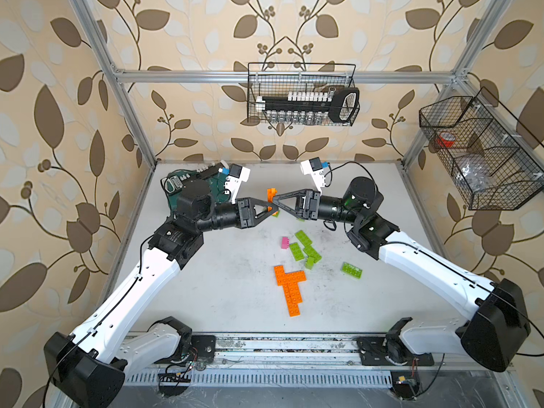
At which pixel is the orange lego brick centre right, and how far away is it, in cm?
(295, 295), 84.5 cm
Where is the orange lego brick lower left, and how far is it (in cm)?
(293, 307), 82.7 cm
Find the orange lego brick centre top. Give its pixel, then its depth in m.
(291, 277), 0.874 m
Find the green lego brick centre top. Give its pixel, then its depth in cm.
(301, 235), 99.3 cm
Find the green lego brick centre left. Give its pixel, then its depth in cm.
(295, 248), 95.6 cm
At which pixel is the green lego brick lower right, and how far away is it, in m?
(352, 270), 0.904 m
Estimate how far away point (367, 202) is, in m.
0.530
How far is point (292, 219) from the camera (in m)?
1.040
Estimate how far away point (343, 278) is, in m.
0.893
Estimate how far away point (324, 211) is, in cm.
60.0
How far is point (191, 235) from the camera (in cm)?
52.4
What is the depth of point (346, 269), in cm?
91.2
